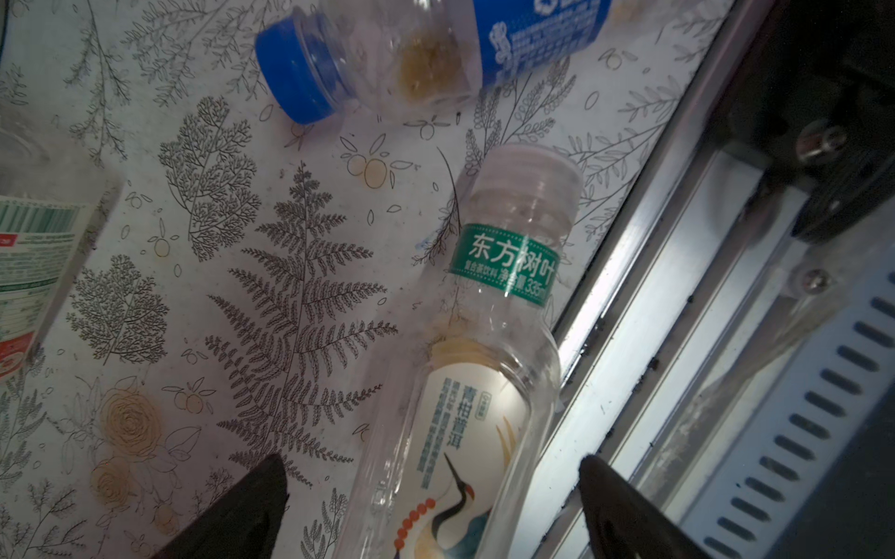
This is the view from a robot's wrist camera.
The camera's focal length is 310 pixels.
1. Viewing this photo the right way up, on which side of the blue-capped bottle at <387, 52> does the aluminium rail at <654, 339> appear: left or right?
Right.
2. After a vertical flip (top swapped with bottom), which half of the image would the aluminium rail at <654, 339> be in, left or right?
Right.
